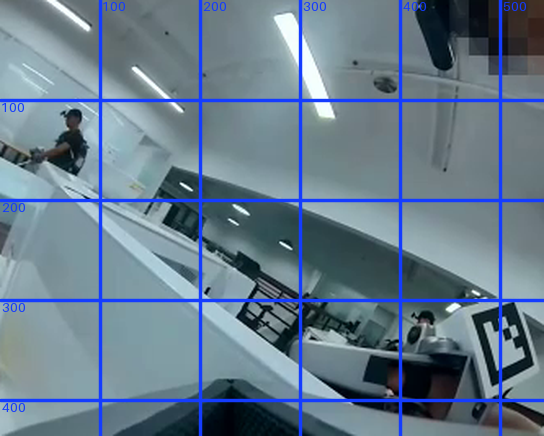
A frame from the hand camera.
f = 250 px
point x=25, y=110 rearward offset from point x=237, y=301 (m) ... 2.46
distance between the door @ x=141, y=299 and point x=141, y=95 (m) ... 6.04
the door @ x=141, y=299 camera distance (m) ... 0.13
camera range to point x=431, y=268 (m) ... 2.88
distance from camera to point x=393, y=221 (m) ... 3.20
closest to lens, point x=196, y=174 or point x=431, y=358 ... point x=431, y=358
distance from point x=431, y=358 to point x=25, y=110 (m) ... 5.62
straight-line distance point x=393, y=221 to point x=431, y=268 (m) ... 0.78
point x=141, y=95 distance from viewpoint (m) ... 4.76
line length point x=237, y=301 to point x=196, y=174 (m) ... 4.97
